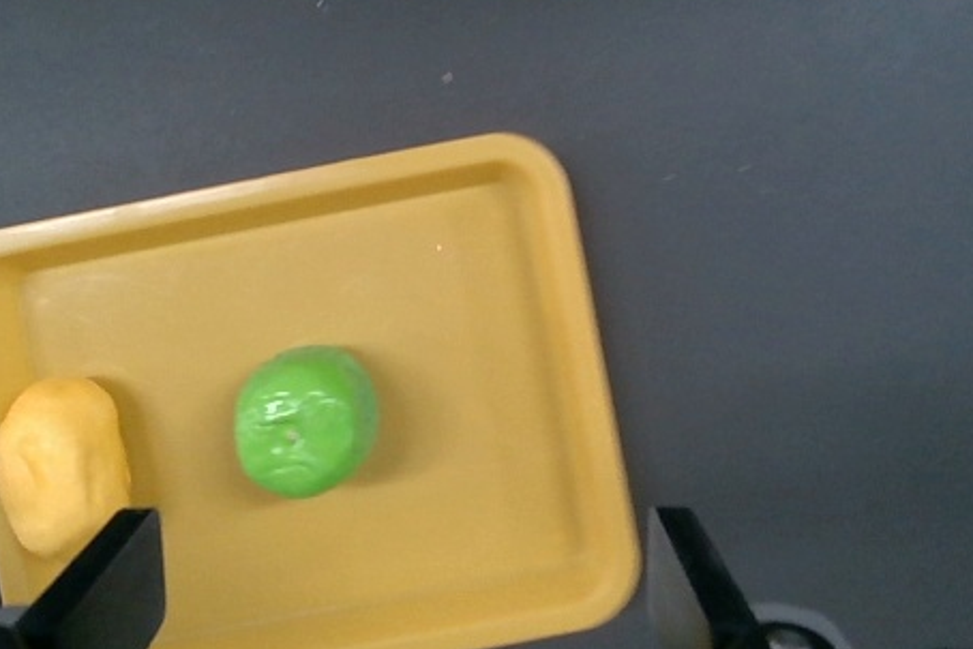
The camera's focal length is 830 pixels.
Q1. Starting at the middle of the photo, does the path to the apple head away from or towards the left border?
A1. Towards.

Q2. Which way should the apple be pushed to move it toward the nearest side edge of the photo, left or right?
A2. Left.

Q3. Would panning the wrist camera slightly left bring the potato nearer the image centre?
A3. Yes.

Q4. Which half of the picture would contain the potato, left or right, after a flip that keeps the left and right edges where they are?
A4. Left.

